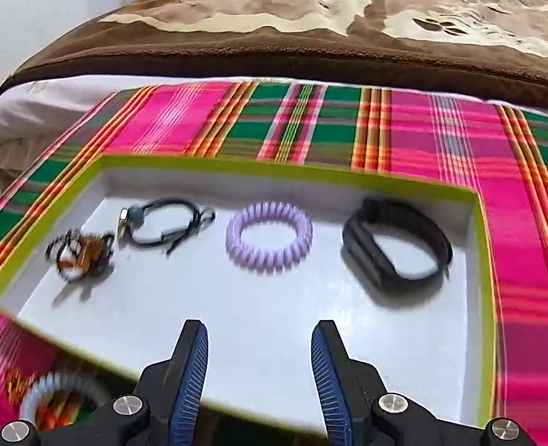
The depth offset of point [263, 142] relative to point [356, 370] is 9.2 inches.
Along the camera's viewing axis, point [34, 281] is 9.0 inches out.
Point [422, 250] sits 8.6 inches from the camera.
Comparing point [266, 247] and point [244, 139], the more distant object is point [244, 139].
In camera coordinates, point [192, 266] has a depth of 9.0 inches.
